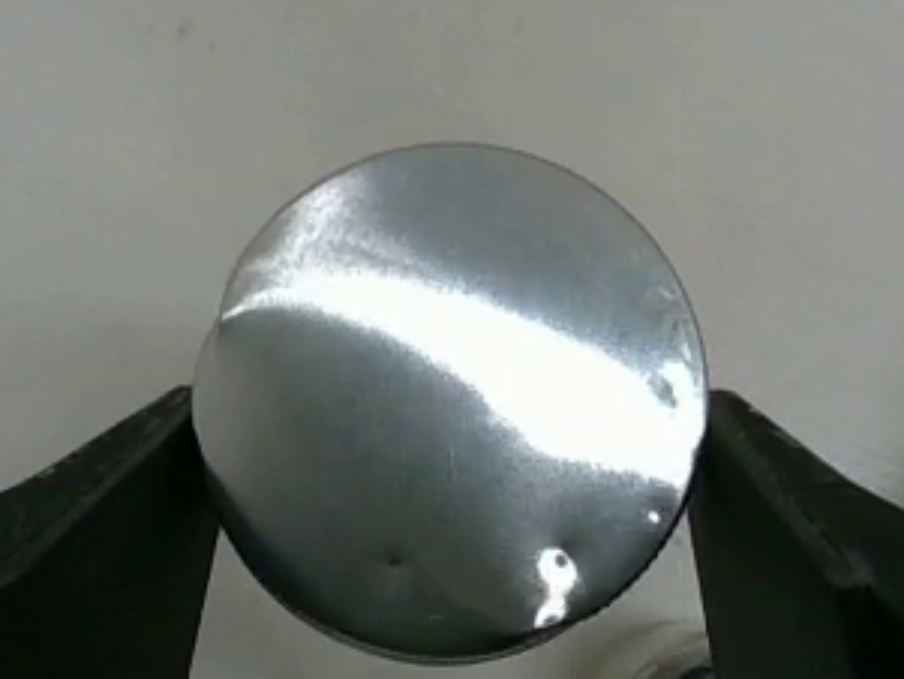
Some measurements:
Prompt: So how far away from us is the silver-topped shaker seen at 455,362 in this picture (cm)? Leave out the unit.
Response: 13.1

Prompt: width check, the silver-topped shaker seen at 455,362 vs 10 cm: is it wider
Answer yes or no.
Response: No

